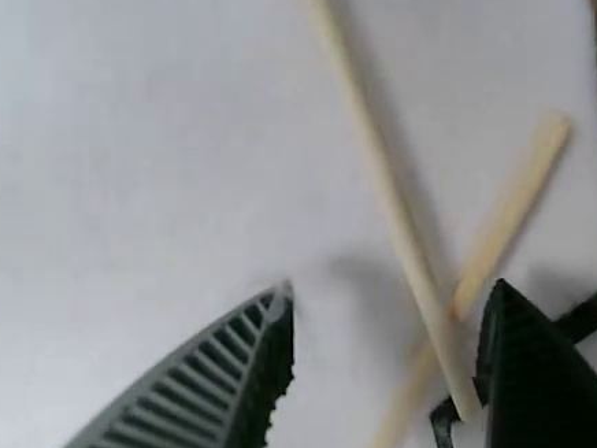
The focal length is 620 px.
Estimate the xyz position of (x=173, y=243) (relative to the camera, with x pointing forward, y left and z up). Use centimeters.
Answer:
(13.5, 2.7, -0.4)

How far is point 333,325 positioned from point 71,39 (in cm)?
8.2

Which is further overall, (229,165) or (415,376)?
(415,376)

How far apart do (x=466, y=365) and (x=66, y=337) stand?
0.310 ft

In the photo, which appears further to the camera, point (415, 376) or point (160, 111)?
point (415, 376)

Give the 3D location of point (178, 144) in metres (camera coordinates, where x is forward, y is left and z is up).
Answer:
(0.123, 0.024, 0.016)

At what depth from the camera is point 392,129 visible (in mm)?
120

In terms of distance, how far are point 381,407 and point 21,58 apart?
4.50 inches

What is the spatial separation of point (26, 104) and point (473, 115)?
8.6cm

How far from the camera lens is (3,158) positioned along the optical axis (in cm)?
12.6

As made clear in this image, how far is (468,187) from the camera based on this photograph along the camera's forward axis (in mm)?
127

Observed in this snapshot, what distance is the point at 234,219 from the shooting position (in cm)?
13.1

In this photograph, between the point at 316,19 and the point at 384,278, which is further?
the point at 384,278

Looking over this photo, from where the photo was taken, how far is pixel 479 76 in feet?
0.377

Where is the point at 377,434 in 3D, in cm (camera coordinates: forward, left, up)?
(16.5, -2.0, -5.4)

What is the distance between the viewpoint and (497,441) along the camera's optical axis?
87 millimetres

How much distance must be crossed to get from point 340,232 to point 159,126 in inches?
1.69

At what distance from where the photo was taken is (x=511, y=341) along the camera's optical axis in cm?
10.4

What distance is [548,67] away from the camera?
4.49 inches

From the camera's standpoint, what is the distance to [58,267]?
0.139 meters

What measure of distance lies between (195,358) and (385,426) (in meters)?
0.074
